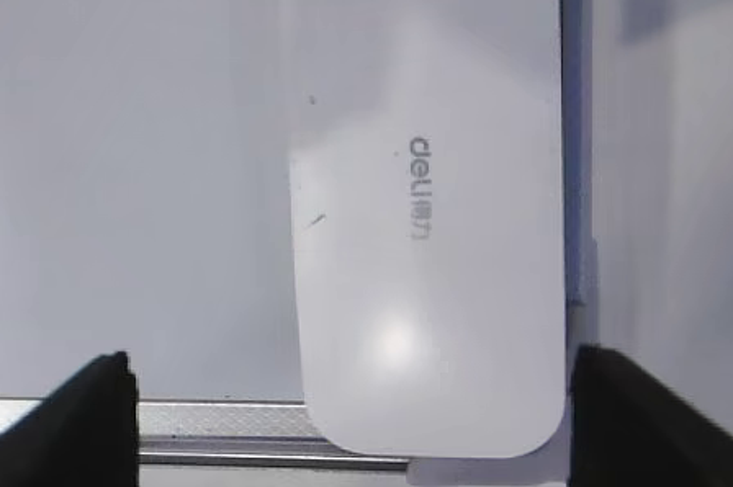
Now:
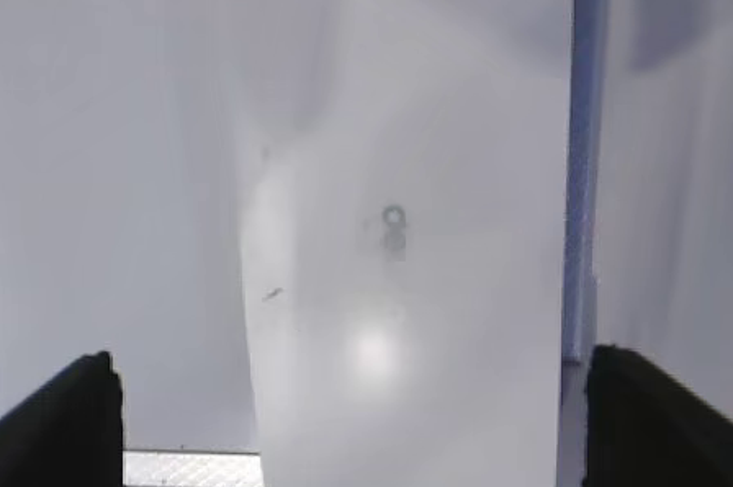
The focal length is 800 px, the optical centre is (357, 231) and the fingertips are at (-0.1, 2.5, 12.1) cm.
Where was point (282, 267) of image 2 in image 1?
[324, 199]
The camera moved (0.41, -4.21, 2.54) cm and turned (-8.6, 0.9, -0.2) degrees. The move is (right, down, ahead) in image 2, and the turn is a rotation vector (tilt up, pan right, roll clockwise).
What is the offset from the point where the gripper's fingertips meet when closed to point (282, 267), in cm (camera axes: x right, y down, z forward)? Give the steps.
In image 1: (324, 199)
Lens distortion: small
With the camera's turn undone = (324, 199) rotated by (8.6, -0.9, 0.2) degrees = (311, 77)
Shift in y = 77 - 267 = -190 px
Pixels from centre = 77 - 231 = -154 px
Depth = (focal length * move down - pixels from centre * move ahead) / shift = (800 * (-4.21) - (-154) * 2.54) / (-190) = (-3368 - (-391.16)) / (-190) = -2976.84 / (-190) = 15.7 cm
Right of the camera = (x - centre x) * depth / focal length = (282 - 357) * 15.7 / 800 = -1.5 cm
Down from the camera = (y - centre y) * depth / focal length = (267 - 231) * 15.7 / 800 = 0.7 cm
Offset = (right, down, depth) - fingertips = (-1.5, 0.7, 15.7) - (-0.1, 2.5, 12.1) = (-1.4, -1.8, 3.6) cm
Between the fingers? no
